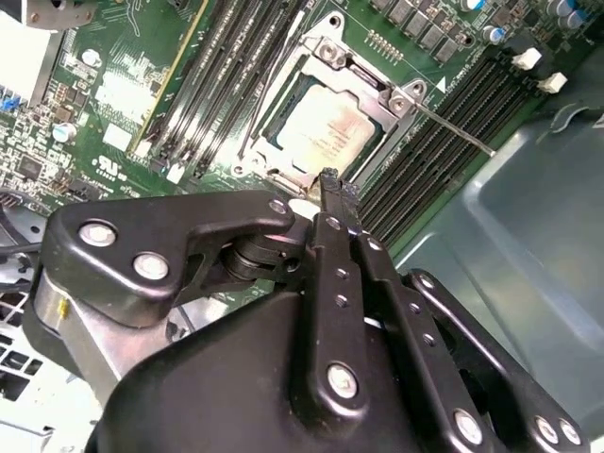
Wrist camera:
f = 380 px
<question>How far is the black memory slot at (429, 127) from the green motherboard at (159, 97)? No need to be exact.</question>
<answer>approx. 6 inches</answer>
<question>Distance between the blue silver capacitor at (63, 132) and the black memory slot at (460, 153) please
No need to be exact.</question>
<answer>approx. 9 inches</answer>
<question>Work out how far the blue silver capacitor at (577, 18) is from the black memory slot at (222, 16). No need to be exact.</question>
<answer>approx. 7 inches</answer>
